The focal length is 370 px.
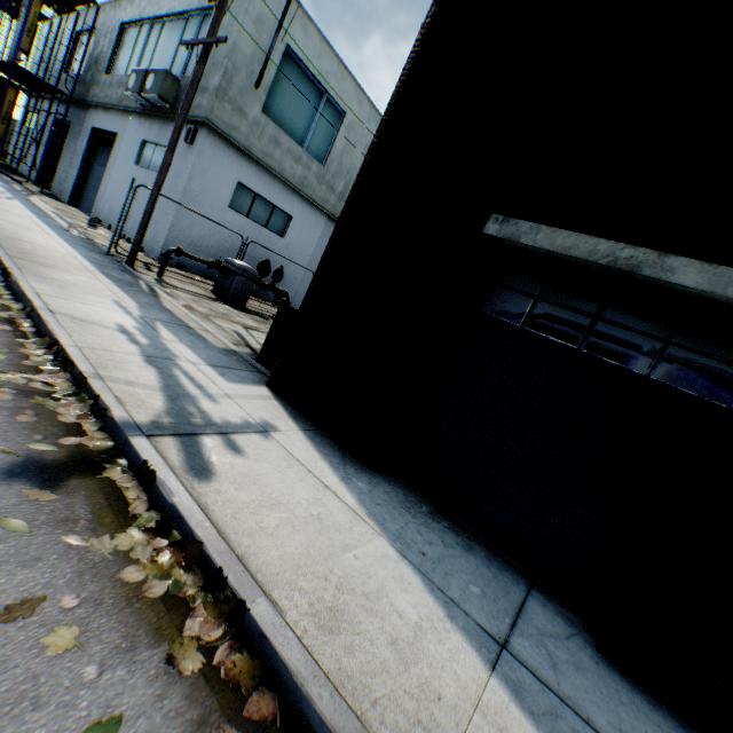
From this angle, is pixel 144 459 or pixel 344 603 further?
pixel 144 459

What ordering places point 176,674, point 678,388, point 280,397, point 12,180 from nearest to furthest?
1. point 176,674
2. point 678,388
3. point 280,397
4. point 12,180

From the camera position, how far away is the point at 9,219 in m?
8.85

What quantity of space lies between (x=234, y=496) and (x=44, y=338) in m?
3.30

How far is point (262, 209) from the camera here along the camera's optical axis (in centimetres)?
1507

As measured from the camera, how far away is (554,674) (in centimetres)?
262

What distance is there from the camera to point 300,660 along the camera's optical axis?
189 cm

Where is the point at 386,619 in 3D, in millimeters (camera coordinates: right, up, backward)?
(131, -1653, -2398)

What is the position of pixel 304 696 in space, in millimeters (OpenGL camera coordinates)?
(-302, -1601, -1775)

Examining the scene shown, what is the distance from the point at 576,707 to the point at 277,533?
7.54ft

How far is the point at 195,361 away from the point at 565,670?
5297 mm

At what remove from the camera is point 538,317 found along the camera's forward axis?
4.14 meters

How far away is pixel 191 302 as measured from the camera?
9.20 metres

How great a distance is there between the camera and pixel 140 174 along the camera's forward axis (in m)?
14.5

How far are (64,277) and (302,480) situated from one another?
19.7ft

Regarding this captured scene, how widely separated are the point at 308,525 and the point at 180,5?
19.9 metres

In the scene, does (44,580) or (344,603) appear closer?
(44,580)

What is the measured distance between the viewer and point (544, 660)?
8.87ft

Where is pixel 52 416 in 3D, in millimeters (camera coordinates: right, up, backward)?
(-2676, -424, -3119)

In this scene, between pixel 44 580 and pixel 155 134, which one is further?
pixel 155 134

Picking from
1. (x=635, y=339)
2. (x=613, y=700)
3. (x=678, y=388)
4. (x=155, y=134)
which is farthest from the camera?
(x=155, y=134)

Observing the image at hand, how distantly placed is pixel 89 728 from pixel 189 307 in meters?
8.26

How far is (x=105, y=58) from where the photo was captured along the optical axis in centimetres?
1777
